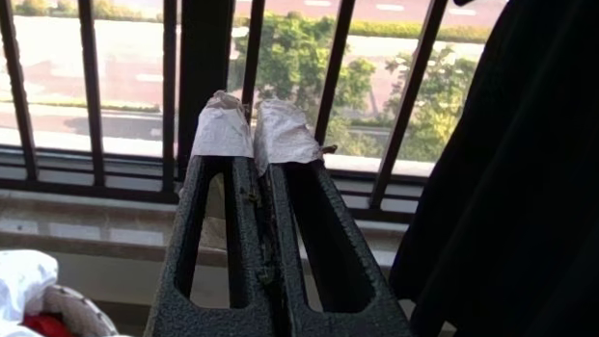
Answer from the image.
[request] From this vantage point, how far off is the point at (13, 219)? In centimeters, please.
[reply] It's about 113.9 cm away.
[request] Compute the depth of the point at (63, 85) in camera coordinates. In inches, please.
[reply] Somewhere near 41.0 in.
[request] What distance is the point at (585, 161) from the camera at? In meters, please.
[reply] Its depth is about 0.452 m.
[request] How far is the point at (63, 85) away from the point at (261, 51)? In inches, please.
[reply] Approximately 14.0 in.
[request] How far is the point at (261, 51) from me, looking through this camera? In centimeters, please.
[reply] It's 99.8 cm away.
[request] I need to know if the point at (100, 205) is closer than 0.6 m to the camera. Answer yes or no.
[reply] No
